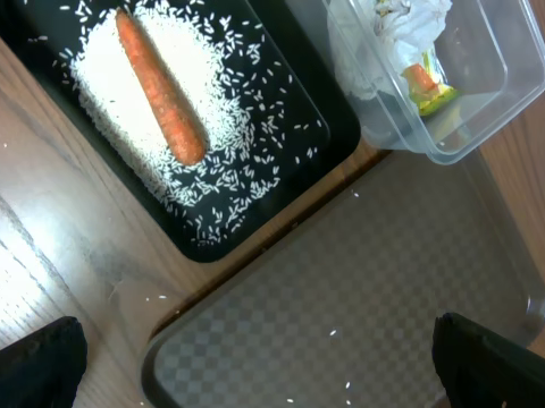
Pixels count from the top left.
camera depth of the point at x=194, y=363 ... 34.3 centimeters
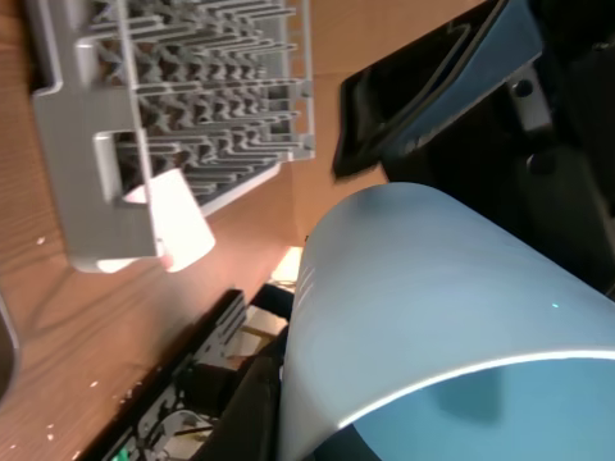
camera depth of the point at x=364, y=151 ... 12.9 centimeters
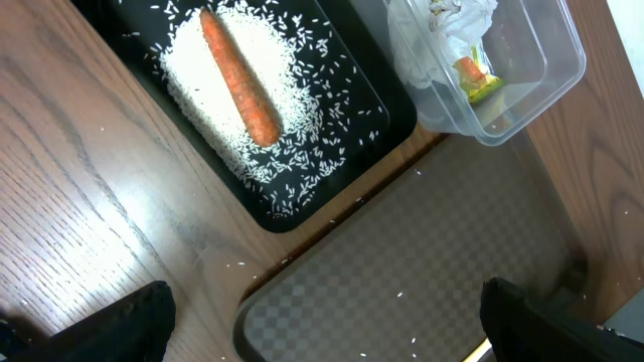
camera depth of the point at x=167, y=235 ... 31.2 centimeters
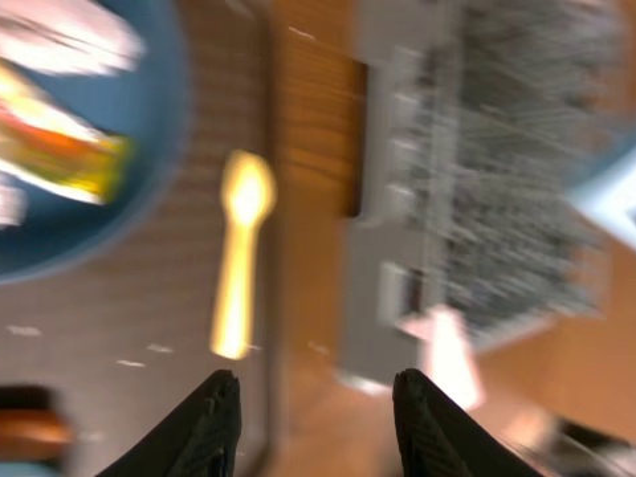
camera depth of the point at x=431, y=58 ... 35.2 centimeters
